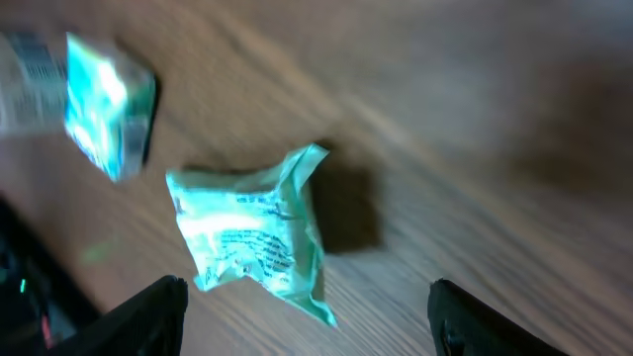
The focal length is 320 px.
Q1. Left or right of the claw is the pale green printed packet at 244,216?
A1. left

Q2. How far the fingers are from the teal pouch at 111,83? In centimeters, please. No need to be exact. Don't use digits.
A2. sixteen centimetres

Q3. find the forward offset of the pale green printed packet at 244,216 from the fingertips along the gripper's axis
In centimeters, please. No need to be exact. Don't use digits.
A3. five centimetres

